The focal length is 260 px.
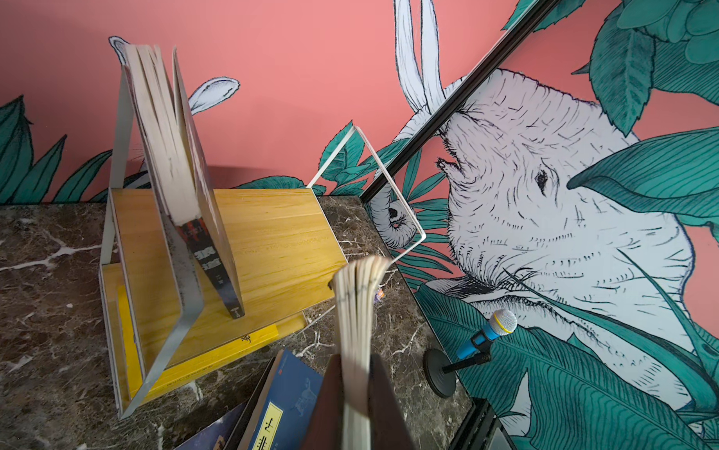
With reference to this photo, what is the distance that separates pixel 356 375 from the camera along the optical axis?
0.263 feet

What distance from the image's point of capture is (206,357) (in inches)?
15.88

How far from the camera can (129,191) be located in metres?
0.31

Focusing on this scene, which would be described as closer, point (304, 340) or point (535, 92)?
point (304, 340)

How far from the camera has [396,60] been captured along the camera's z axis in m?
0.58

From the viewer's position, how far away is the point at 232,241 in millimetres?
354

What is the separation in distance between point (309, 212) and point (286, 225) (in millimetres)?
61

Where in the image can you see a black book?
(198,219)

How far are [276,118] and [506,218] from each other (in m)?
0.65

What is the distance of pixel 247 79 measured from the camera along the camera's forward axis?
0.45m

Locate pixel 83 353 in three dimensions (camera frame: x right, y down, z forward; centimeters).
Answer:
(-38.3, 16.7, 36.2)

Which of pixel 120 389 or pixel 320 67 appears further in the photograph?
pixel 320 67

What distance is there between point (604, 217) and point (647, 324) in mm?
226

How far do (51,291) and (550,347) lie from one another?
1018mm

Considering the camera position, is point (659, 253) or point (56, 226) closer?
point (56, 226)

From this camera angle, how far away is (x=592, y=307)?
63.6 cm

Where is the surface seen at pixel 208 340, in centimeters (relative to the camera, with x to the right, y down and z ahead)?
(-16.0, 11.4, 27.9)

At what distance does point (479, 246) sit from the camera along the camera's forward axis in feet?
2.61
